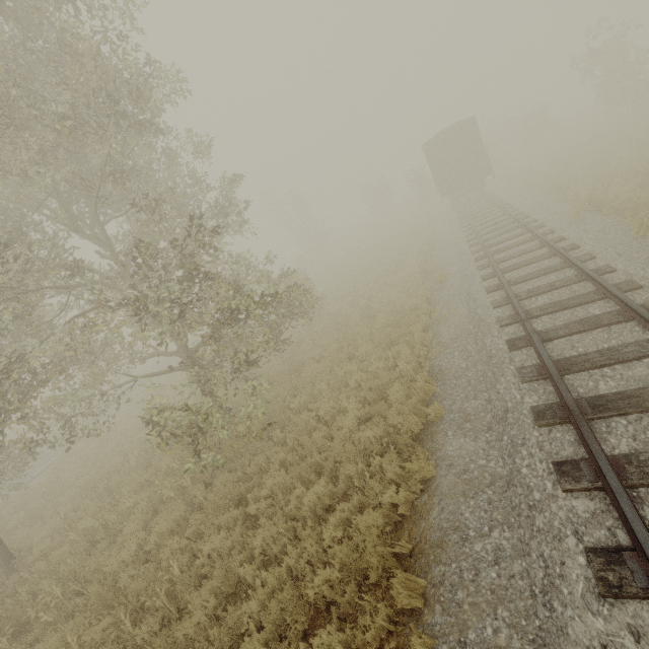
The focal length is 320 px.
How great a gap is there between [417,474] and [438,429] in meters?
1.11

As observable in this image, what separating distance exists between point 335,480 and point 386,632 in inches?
104

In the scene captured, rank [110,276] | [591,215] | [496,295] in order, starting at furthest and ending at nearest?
[591,215], [110,276], [496,295]

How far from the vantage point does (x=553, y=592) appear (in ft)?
10.0

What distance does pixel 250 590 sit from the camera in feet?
16.5

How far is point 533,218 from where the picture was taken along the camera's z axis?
41.4 feet

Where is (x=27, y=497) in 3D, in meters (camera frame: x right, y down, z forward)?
(-12.35, 7.20, 13.51)

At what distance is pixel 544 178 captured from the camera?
754 inches

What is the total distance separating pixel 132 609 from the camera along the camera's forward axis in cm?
558

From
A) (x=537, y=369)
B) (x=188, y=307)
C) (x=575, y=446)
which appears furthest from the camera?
(x=188, y=307)

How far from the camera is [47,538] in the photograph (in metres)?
8.98

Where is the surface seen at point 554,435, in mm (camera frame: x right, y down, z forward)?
(3099, 1498, 4379)

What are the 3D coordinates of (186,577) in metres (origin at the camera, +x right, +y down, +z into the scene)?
(-2.53, 4.62, 5.92)

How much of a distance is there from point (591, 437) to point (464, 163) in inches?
863

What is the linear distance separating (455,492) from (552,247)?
8.20 metres

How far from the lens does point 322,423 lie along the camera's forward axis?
28.2 ft

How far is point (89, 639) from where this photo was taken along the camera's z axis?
529 centimetres

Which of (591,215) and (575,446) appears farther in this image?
(591,215)

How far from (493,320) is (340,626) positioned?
6.47 metres

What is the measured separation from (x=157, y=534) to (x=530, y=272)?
11.1 m

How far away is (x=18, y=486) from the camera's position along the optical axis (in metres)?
11.2

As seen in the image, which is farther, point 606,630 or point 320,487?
point 320,487

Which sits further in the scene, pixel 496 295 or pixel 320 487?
pixel 496 295
